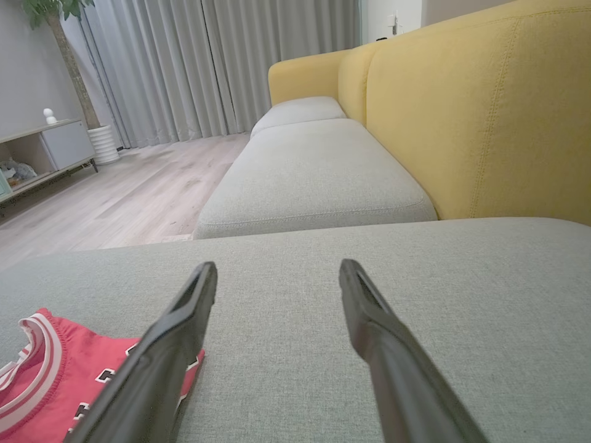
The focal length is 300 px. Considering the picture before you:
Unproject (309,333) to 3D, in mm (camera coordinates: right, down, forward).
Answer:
(15, 113, 299)

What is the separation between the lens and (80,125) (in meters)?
2.687

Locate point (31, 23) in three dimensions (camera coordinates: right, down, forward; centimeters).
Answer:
(-235.4, -178.9, 258.2)

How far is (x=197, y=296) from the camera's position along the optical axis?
0.291 ft

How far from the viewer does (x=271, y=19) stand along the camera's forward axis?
333.1 cm

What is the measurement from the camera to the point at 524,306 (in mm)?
312

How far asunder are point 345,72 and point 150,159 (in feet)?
6.859

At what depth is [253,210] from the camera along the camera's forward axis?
698 mm

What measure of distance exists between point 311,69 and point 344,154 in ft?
6.997

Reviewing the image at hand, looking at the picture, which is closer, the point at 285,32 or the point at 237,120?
the point at 285,32

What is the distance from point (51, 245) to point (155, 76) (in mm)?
2760

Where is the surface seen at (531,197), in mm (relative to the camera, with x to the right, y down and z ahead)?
(422, -43, 568)

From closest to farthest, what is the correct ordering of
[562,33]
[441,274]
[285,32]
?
[441,274] < [562,33] < [285,32]

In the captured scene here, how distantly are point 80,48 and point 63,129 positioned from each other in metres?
1.509

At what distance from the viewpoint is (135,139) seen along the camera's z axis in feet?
12.609

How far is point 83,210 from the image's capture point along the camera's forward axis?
1.929 meters

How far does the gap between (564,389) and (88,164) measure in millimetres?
3819

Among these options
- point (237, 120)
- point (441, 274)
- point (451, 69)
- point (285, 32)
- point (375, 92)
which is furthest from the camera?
point (237, 120)

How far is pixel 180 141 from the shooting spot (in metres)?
3.810

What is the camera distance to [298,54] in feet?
11.386

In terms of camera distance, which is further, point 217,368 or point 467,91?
point 467,91

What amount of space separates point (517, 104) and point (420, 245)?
301mm

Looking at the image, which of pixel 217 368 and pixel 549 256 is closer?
pixel 217 368
